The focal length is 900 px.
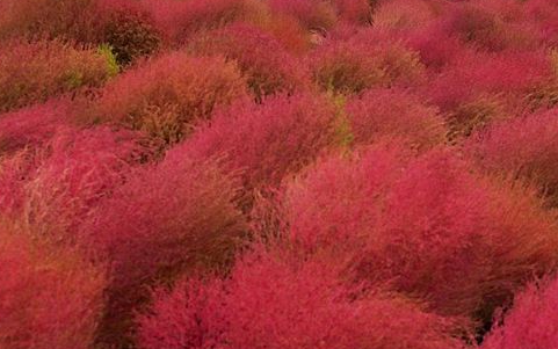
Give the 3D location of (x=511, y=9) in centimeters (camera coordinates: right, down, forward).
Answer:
(266, -189, 1034)

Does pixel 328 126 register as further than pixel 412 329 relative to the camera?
Yes

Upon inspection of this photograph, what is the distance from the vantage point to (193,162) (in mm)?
3743

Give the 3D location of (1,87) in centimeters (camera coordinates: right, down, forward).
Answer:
(-145, -45, 487)

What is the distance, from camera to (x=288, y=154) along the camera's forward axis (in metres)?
4.09

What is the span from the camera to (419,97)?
5793 mm

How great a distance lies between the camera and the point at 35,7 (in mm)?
6048

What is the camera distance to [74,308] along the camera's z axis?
2721 mm

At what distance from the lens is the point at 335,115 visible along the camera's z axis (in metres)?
4.58

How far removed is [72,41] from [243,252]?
2.85 meters

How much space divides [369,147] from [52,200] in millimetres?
1447

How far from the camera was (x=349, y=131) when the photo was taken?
460 centimetres

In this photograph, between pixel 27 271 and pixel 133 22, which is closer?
pixel 27 271

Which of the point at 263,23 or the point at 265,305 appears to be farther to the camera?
the point at 263,23

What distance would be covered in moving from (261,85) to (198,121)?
33.6 inches

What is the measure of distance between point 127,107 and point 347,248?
1.88 m

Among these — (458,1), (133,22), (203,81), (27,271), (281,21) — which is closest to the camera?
(27,271)

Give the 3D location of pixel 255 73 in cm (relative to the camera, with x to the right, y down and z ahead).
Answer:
(-14, -60, 546)

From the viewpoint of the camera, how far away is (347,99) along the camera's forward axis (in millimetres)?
5596

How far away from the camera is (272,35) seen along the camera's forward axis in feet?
21.1

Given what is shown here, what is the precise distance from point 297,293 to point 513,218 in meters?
1.25

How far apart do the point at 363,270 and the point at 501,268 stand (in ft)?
2.36

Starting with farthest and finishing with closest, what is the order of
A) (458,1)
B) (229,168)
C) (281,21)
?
1. (458,1)
2. (281,21)
3. (229,168)
